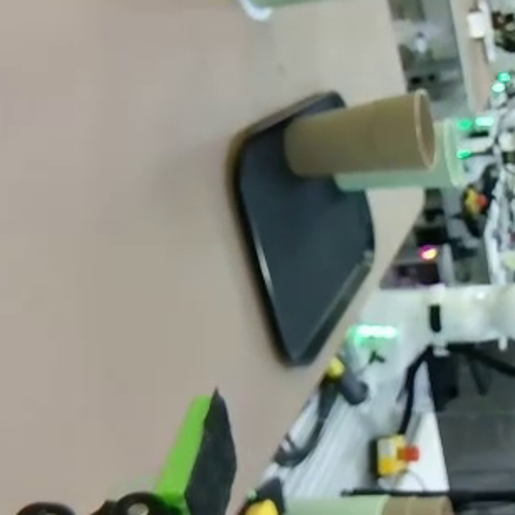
| max dimension of the brown cup @ (390, 133) (centimetres) | 17.0 |
| grip width for the brown cup @ (390, 133) (centimetres) | 6.9 |
| point-to-point distance the black tray @ (307, 230)–the brown cup @ (390, 133) (centimetres) | 16.8 |
